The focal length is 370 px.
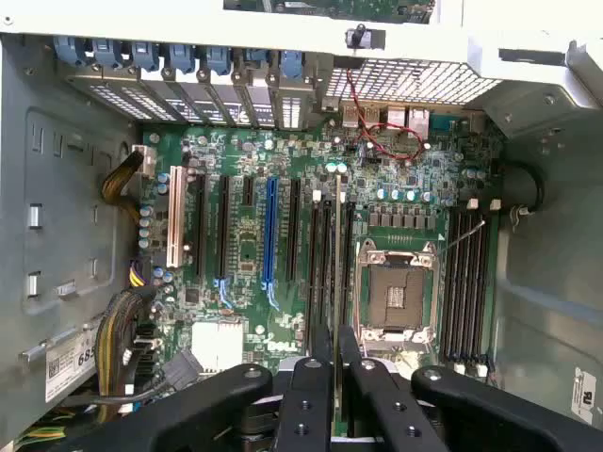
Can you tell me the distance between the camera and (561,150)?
264 millimetres

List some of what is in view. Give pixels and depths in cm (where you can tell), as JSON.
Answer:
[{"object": "CPU socket", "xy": [396, 293], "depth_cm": 33.2}, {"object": "ram", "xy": [337, 254]}]

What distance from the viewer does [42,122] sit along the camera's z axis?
20.6 centimetres

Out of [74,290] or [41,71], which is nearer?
[41,71]

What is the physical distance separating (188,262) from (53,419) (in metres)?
0.15

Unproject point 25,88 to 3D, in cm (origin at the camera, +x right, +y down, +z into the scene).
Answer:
(-14.4, -7.5, 19.3)

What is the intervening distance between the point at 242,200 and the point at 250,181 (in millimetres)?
18

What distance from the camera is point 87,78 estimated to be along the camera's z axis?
0.702 feet

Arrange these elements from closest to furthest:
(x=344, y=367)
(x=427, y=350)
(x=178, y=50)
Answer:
1. (x=344, y=367)
2. (x=178, y=50)
3. (x=427, y=350)

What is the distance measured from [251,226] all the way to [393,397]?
0.25 m

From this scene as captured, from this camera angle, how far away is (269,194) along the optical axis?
0.32m

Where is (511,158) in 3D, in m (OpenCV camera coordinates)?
(0.183, -0.063, 0.321)

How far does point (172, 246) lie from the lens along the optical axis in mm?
311

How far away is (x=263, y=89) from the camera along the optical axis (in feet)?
0.73

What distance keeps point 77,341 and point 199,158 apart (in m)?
0.17

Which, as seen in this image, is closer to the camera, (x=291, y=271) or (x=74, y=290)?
(x=74, y=290)

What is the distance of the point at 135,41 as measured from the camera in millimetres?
197

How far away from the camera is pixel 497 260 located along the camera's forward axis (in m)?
0.34
